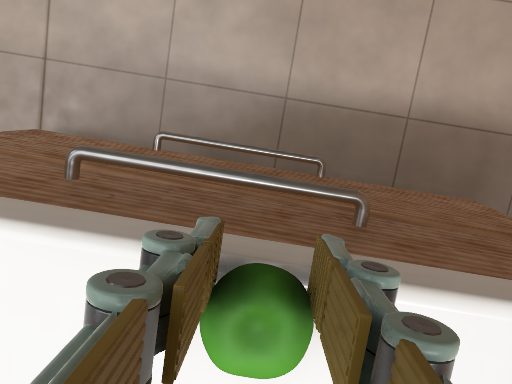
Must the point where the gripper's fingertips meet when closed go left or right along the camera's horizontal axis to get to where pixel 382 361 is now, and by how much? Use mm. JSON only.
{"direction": "right", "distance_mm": 31}

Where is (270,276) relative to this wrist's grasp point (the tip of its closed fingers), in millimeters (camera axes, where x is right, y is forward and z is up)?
(2, -2, -1)

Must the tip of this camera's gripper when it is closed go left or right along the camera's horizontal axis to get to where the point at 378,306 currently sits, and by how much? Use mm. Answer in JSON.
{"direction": "right", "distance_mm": 35}

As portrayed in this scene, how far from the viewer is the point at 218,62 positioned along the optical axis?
1.063 m

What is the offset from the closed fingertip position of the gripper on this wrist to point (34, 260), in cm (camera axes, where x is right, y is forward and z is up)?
(-12.5, 4.2, -0.1)

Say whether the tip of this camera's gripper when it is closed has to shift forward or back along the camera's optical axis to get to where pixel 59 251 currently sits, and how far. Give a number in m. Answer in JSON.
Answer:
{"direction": "forward", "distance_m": 0.040}

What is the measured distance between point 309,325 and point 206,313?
0.155 feet

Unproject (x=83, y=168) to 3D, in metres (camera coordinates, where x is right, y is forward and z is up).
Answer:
(-0.265, 0.673, 0.036)

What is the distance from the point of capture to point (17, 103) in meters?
1.095

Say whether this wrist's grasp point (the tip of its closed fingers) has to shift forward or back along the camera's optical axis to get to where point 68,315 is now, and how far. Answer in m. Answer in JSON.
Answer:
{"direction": "forward", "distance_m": 0.047}

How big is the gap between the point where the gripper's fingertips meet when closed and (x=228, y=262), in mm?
46

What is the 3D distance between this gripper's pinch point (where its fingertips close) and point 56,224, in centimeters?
12.7

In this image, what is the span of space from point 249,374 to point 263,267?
0.159ft

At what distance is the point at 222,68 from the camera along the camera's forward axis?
106.5 centimetres

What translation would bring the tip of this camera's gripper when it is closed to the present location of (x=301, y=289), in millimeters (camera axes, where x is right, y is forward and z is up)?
(17, 8, -9)

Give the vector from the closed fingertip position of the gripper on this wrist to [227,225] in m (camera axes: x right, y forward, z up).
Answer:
(-0.034, 0.260, 0.002)

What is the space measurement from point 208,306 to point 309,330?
0.156 feet

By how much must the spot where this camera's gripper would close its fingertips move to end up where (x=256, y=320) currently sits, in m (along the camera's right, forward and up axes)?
(-0.004, -0.001, -0.021)

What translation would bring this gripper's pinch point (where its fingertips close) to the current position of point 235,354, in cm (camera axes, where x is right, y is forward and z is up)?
(-1.3, -0.4, -3.5)

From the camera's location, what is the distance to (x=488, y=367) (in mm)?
242
